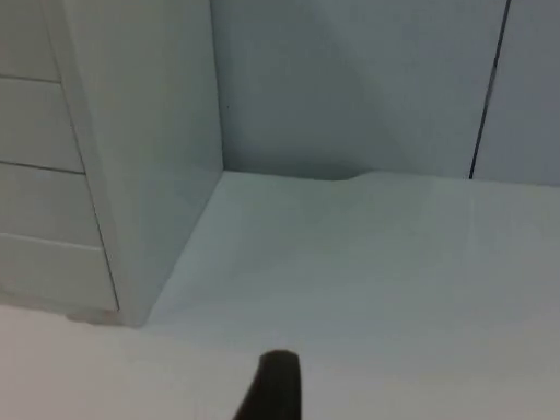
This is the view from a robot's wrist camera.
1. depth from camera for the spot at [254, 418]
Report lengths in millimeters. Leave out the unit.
90
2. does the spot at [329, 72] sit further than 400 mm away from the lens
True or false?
True.
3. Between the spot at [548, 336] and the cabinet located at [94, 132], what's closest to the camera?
cabinet located at [94, 132]
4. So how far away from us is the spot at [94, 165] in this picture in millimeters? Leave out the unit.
493
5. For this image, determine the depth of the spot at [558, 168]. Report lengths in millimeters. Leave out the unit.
750
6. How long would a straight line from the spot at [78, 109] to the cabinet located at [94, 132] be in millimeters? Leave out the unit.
20
